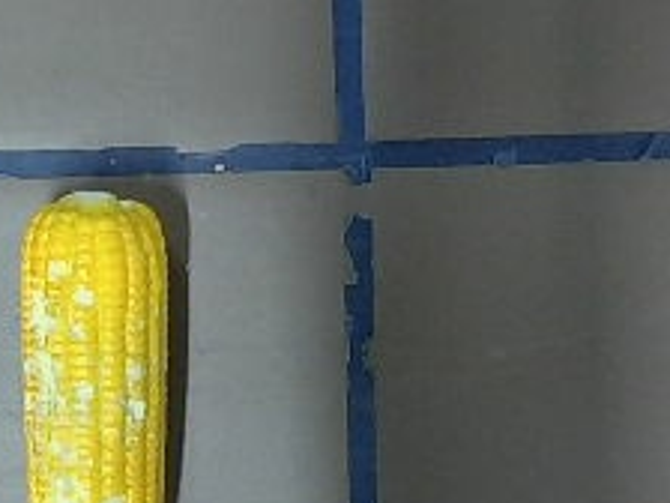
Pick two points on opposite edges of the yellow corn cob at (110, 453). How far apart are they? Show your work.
Physical span: about 4.5 cm
Opposite edges: (28, 453), (163, 453)
Apparent span = 163 - 28 = 135 px
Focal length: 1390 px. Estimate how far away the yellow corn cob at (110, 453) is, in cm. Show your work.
Depth = focal length * physical span / apparent span = 1390 * 4.5 / 135 = 46.3 cm
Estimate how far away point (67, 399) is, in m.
0.452
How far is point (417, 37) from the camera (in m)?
0.483
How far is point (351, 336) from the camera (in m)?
0.497
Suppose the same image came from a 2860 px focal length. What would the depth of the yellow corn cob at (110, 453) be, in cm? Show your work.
Depth = focal length * physical span / apparent span = 2860 * 4.5 / 135 = 95.3 cm
